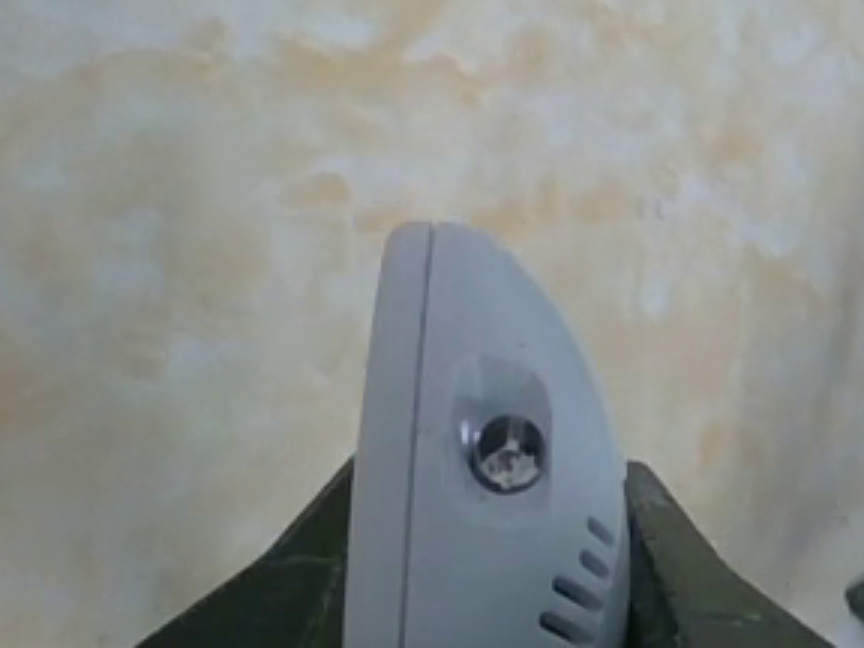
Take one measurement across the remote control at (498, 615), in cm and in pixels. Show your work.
True size ~ 2.1 cm
Endpoints: (346, 606), (625, 623)
Size in the image = sqrt((625 - 346)**2 + (623 - 606)**2) = 280 px
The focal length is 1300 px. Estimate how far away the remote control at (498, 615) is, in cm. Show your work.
Depth = focal length * true size / size in the image = 1300 * 2.1 / 280 = 9.8 cm
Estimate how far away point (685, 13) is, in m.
0.308
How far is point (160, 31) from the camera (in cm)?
20.2
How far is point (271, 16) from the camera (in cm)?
21.7
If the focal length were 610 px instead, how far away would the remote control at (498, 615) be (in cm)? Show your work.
Depth = focal length * true size / size in the image = 610 * 2.1 / 280 = 4.6 cm
